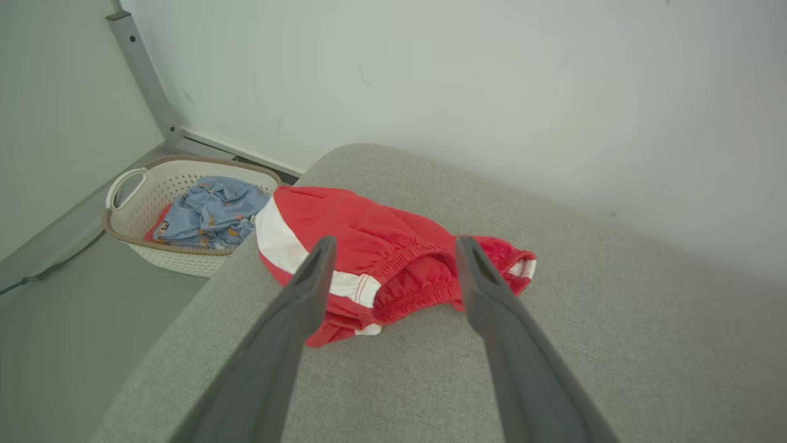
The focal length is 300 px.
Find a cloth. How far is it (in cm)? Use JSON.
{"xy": [206, 223], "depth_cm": 58.1}
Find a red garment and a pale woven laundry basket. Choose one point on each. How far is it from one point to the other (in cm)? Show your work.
Red garment: pixel (395, 274), depth ≈ 22.5 cm
Pale woven laundry basket: pixel (170, 174), depth ≈ 65.1 cm
Gap in the image plane ≈ 50.6 cm
Depth gap = 65.1 - 22.5 = 42.6 cm
Total distance = √(gap in the image plane² + depth gap²) = √(50.6² + 42.6²) = 66.1 cm
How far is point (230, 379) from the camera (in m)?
0.058
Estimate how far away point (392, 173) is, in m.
0.406
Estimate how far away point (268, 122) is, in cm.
68.6
